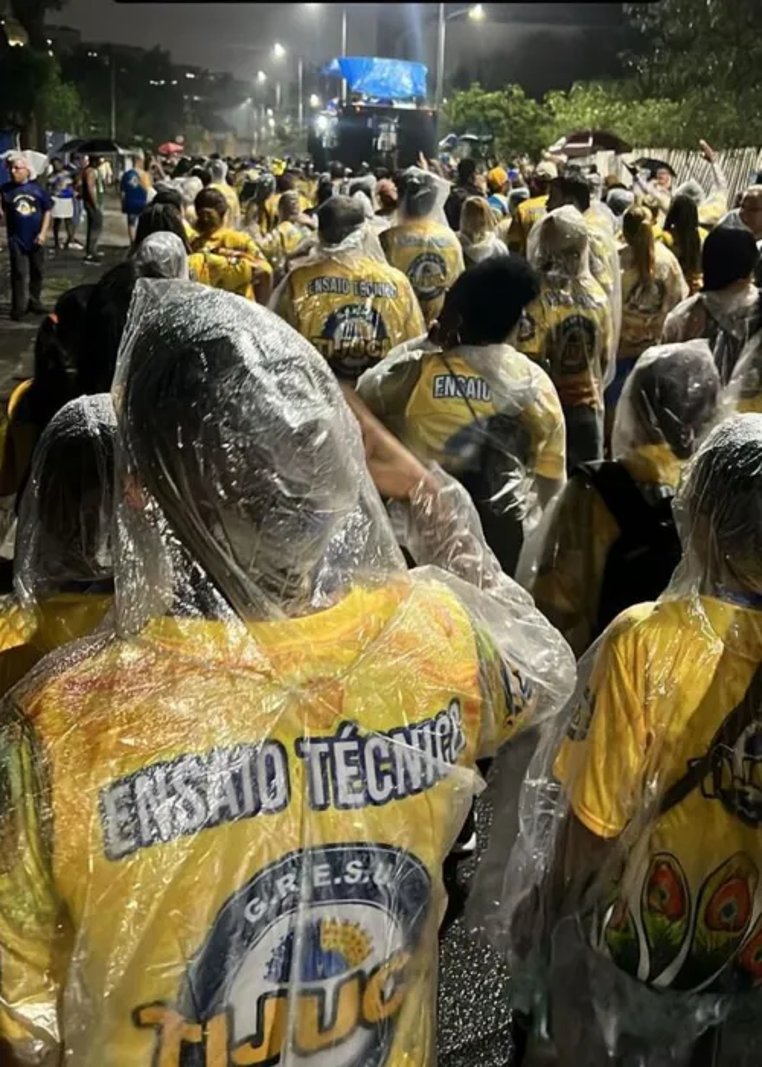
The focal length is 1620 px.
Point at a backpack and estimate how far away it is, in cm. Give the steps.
Pixel: (633, 541)
Edge pixels: (622, 464), (639, 602)
Span in the image = sqrt((639 - 622)^2 + (602 - 464)^2) = 139 px
Actual span ≈ 30.5 cm
Distance = focal length * actual span / span in the image = 1620 * 30.5 / 139 = 355.5 cm
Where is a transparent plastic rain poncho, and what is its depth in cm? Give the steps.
Pixel: (608, 509)
Edge pixels: (560, 628), (700, 342)
Span in the image = sqrt((700 - 560)^2 + (628 - 342)^2) = 318 px
Actual span ≈ 70.2 cm
Distance = focal length * actual span / span in the image = 1620 * 70.2 / 318 = 357.6 cm
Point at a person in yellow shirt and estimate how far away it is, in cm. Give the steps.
Pixel: (480, 403)
Edge pixels: (456, 281), (514, 570)
Span in the image = sqrt((514 - 456)^2 + (570 - 281)^2) = 295 px
Actual span ≈ 78.0 cm
Distance = focal length * actual span / span in the image = 1620 * 78.0 / 295 = 428.3 cm
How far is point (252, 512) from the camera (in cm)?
236.3
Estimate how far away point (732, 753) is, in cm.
273.7
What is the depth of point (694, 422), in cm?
351.9
